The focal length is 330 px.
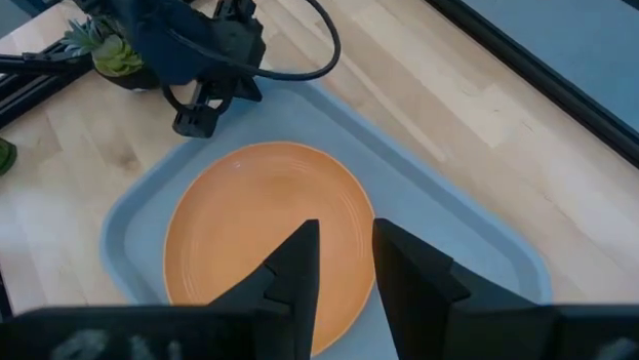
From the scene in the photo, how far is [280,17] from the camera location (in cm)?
52.6

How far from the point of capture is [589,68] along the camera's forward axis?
413mm

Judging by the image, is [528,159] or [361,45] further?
[361,45]

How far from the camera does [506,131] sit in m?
0.406

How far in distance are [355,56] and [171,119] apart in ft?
0.936

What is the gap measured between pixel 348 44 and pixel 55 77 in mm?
475

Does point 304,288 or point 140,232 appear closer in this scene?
point 304,288

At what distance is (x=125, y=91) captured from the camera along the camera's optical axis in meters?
0.525

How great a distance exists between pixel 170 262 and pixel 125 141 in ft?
0.722

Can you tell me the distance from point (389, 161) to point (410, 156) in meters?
0.027

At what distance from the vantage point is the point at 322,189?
408 millimetres

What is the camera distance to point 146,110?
507 mm

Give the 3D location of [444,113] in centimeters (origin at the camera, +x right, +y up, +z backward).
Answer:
(16.1, 8.6, -42.8)

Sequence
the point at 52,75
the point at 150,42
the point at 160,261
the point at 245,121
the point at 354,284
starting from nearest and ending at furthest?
the point at 150,42, the point at 354,284, the point at 160,261, the point at 245,121, the point at 52,75

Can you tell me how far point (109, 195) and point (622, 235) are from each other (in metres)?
0.631

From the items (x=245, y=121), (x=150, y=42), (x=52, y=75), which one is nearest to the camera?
(x=150, y=42)

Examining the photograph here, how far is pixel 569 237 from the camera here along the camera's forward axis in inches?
14.05

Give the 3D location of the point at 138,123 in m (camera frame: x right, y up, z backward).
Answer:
(-0.273, 0.085, -0.500)

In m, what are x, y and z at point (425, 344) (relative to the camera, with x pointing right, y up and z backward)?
(0.024, -0.037, -0.075)

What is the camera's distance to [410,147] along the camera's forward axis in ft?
1.377

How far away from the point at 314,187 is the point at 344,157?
0.184 feet

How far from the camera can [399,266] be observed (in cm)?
8.7

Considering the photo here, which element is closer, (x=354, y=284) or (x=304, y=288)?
(x=304, y=288)
